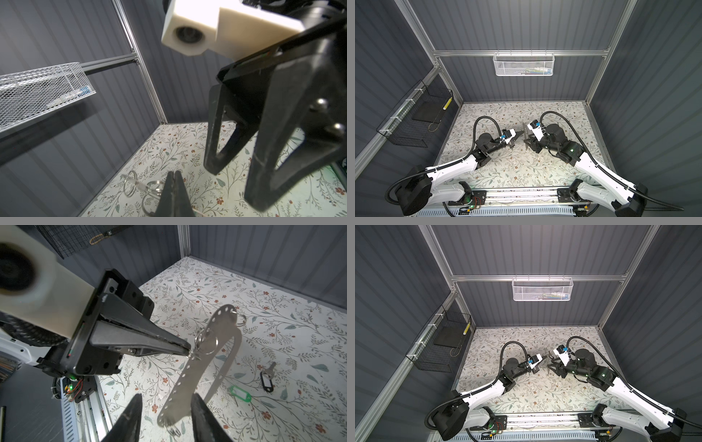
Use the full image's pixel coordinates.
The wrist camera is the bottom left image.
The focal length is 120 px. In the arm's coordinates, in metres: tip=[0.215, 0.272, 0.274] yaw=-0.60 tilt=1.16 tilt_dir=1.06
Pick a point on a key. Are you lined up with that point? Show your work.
Key: at (270, 370)
Spot straight below the gripper: (188, 424)
Offset right in the picture ≈ 0.225 m
Offset up in the picture ≈ 0.100 m
Picture right, in the arm's axes = (cos(yaw), sin(yaw)) = (cos(-0.60), sin(-0.60)) = (0.825, -0.565)
Picture up, in the arm's axes = (-sin(yaw), cos(yaw)) = (0.565, 0.825)
Move = offset right × picture right + offset up × picture up = 0.225 × (0.825, -0.565) + 0.100 × (0.565, 0.825) = (0.242, -0.045) m
Target = tip + move = (0.215, 0.272) + (0.242, -0.045) = (0.457, 0.227) m
Distance to move = √(0.242² + (-0.045)²) = 0.246 m
Lined up (within 0.02 m)? 0.246 ≥ 0.02, so no
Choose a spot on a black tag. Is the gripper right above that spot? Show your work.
Black tag: at (267, 381)
Spot straight below the gripper: (188, 424)
Offset right in the picture ≈ 0.209 m
Offset up in the picture ≈ 0.077 m
Picture right, in the arm's axes = (cos(yaw), sin(yaw)) = (cos(-0.60), sin(-0.60)) = (0.825, -0.565)
Picture up, in the arm's axes = (-sin(yaw), cos(yaw)) = (0.565, 0.825)
Move = offset right × picture right + offset up × picture up = 0.209 × (0.825, -0.565) + 0.077 × (0.565, 0.825) = (0.216, -0.055) m
Target = tip + move = (0.215, 0.272) + (0.216, -0.055) = (0.431, 0.217) m
Distance to move = √(0.216² + (-0.055)²) = 0.223 m
Lined up (within 0.02 m)? 0.223 ≥ 0.02, so no
